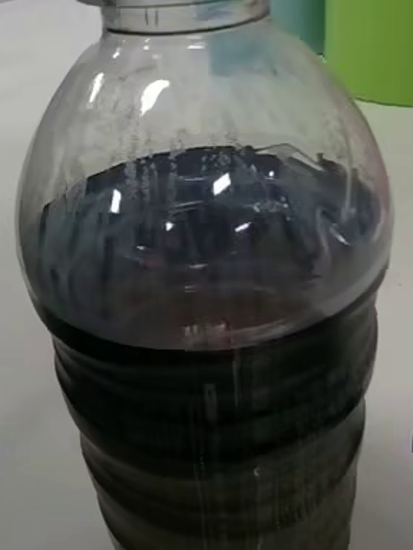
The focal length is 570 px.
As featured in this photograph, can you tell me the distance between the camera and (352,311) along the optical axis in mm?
92

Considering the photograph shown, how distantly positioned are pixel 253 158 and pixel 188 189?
10mm

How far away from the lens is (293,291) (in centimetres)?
8.3

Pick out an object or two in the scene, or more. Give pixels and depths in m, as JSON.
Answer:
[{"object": "bottle", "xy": [215, 284], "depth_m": 0.080}]

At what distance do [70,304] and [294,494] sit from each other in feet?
0.192

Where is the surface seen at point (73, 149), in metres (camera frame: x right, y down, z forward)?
(-0.020, -0.019, 0.086)

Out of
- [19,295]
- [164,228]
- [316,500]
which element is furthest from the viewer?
[19,295]

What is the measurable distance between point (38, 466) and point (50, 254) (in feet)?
0.474

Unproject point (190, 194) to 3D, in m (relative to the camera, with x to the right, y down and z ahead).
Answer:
(-0.002, -0.012, 0.081)

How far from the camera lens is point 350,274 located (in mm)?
88

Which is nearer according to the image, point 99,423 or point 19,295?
point 99,423

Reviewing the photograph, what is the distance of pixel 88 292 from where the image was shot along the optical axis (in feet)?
0.277

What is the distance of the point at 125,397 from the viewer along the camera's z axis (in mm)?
91

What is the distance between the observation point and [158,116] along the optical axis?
0.082 m

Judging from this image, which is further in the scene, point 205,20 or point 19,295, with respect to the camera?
point 19,295

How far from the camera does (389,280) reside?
27.9cm

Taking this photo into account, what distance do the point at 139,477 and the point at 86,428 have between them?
0.013 metres

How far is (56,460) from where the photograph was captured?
0.207 meters
